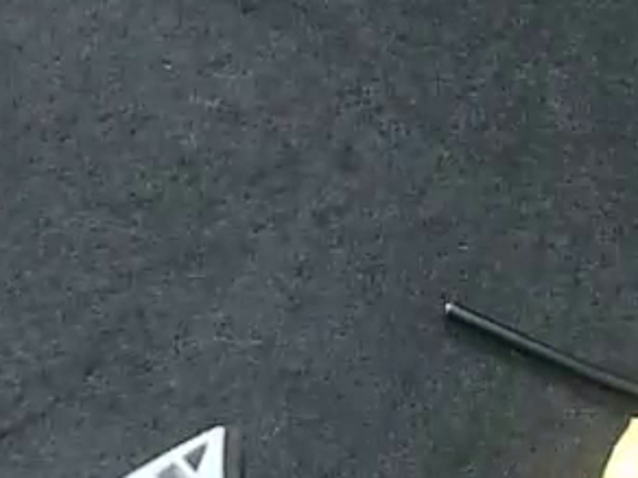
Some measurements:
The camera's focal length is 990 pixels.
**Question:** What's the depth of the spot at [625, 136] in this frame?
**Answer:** 22.6 centimeters

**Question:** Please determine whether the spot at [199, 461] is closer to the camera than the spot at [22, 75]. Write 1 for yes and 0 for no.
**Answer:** 1

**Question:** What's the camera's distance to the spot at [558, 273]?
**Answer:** 20.9 centimeters

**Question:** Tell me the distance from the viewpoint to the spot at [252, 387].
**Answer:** 19.2 centimeters

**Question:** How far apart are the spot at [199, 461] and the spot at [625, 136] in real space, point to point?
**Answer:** 14.4 centimeters

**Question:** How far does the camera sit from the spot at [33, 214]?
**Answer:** 20.2 centimeters

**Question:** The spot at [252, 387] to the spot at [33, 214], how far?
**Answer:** 5.8 centimeters

